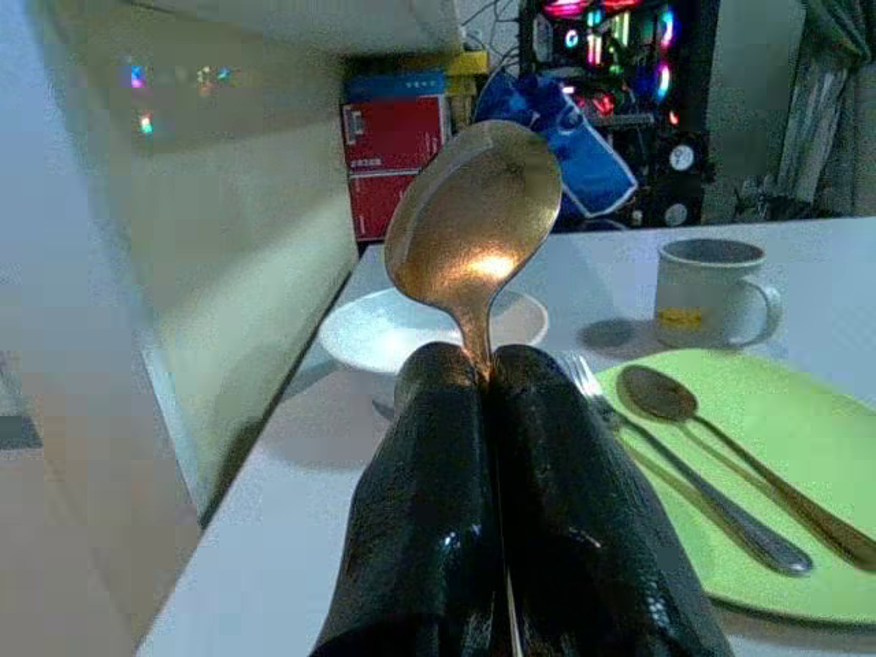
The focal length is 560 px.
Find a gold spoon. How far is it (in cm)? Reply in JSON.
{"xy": [471, 226], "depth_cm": 12.1}
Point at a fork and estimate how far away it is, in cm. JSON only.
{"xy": [686, 466], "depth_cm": 30.9}
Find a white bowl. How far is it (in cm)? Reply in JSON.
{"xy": [412, 325], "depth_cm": 43.2}
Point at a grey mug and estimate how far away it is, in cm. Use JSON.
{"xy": [711, 292], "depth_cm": 42.4}
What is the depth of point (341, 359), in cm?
32.6
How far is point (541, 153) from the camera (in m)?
0.125
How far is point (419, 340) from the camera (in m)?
0.425
